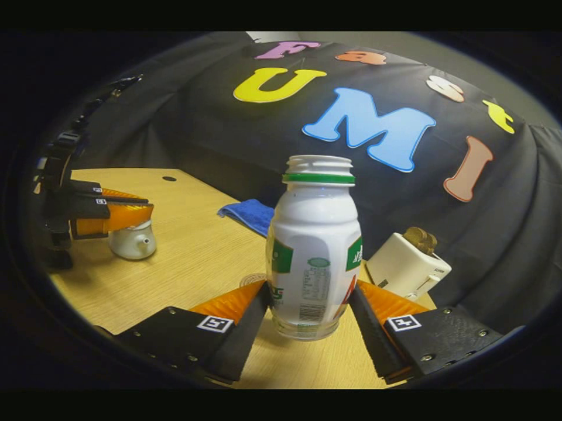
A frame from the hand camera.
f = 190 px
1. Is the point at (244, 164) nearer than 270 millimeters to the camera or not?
No.
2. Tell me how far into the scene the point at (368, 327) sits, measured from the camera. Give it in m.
About 0.079 meters.
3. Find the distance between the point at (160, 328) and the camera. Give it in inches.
About 2.3 inches.
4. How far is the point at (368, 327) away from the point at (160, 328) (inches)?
About 4.2 inches.
